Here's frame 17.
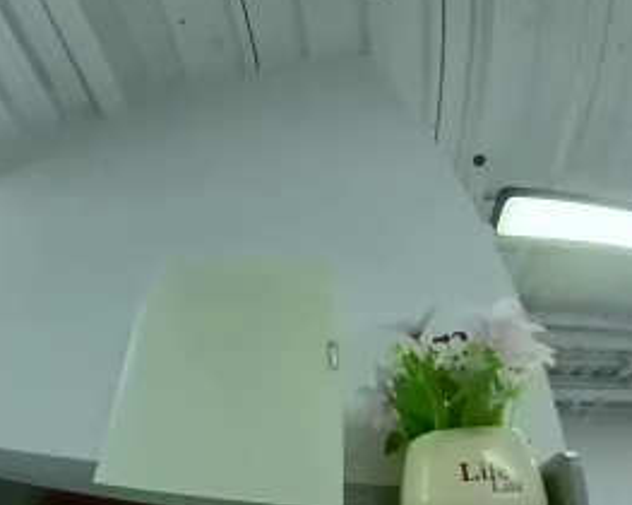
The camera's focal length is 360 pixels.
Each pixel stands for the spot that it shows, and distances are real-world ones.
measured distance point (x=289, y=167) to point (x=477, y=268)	0.447m
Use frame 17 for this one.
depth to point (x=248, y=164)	0.887m
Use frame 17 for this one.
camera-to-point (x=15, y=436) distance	0.358m
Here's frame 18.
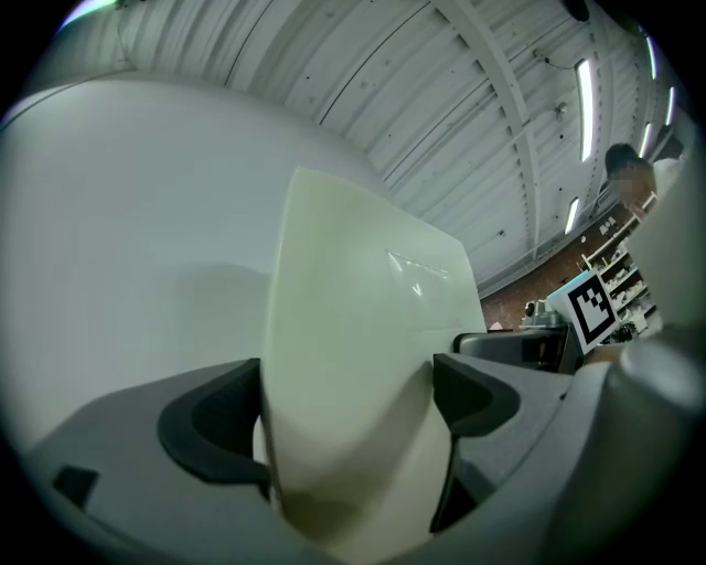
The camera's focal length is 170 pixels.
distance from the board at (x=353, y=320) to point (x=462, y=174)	2.157m
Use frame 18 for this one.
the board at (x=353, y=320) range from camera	0.089m
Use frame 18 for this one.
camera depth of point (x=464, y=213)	1.947m
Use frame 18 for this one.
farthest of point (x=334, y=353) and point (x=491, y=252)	Point (x=491, y=252)
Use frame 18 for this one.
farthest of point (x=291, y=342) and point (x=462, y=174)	Point (x=462, y=174)
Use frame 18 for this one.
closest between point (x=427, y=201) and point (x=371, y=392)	Point (x=371, y=392)
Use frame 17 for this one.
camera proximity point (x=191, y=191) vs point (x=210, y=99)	Point (x=191, y=191)
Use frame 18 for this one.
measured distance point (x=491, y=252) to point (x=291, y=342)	4.130m
